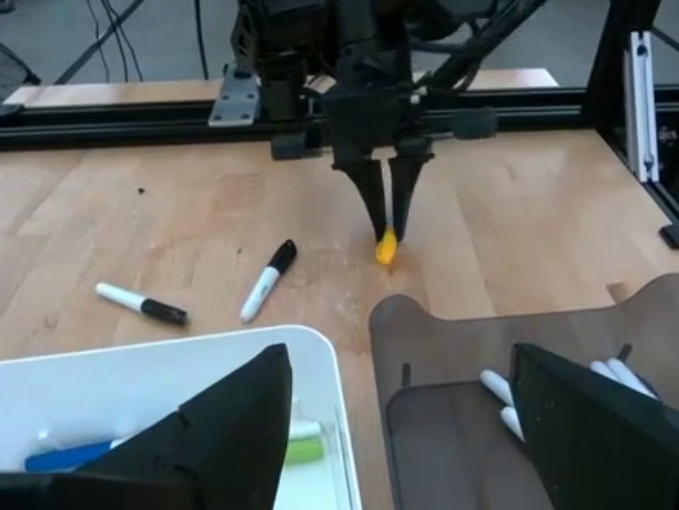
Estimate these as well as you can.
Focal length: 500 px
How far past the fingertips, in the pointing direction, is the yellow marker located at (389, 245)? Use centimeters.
30.3 centimeters.
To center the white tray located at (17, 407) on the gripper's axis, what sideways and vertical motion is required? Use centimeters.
Left by 18.8 centimeters, down by 10.0 centimeters.
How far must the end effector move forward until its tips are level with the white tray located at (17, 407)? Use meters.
0.124 meters.
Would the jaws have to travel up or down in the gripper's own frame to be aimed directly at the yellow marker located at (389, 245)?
Down.
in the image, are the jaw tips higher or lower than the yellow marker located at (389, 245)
Lower.
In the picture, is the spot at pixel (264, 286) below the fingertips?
No.
